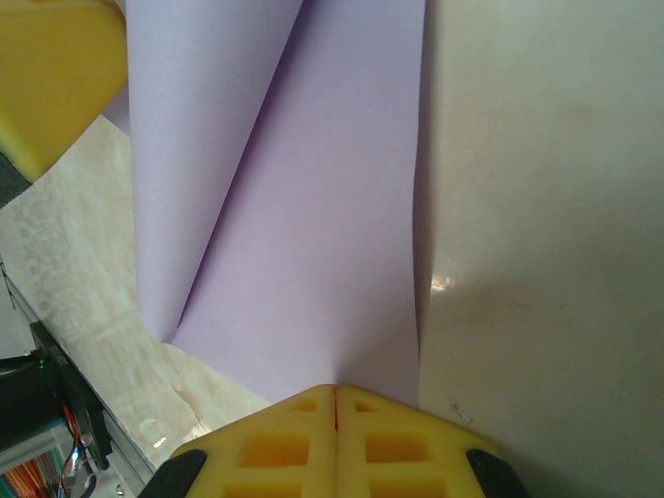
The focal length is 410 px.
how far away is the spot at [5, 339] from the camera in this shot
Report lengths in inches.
That's 23.9in.
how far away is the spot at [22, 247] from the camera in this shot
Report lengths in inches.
That's 15.6in.
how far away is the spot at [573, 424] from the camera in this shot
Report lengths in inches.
That's 2.2in.
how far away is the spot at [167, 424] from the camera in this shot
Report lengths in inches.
That's 7.9in.
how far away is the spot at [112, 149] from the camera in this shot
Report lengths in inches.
That's 6.1in.
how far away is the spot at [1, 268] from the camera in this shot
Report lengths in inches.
That's 22.8in.
